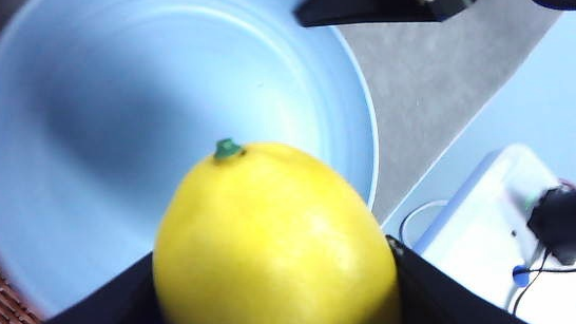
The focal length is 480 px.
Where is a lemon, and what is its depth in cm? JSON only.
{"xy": [275, 269], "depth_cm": 9.7}
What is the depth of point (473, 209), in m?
0.43
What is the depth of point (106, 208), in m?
0.27
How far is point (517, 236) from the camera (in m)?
0.44
